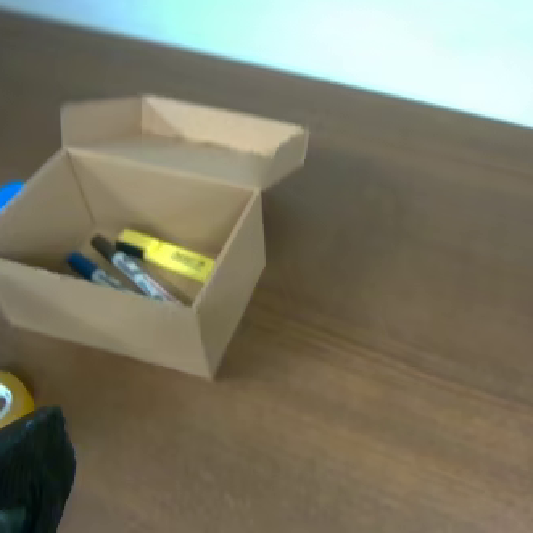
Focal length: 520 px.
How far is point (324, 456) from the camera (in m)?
0.397
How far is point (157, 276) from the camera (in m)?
0.500
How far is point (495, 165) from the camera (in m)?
0.644
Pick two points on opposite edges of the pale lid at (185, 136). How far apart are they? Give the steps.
Real size ~ 23.4 cm
Edges: (61, 110), (304, 162)
Size in pixels = sqrt((304 - 61)**2 + (162 - 110)**2) = 249 px
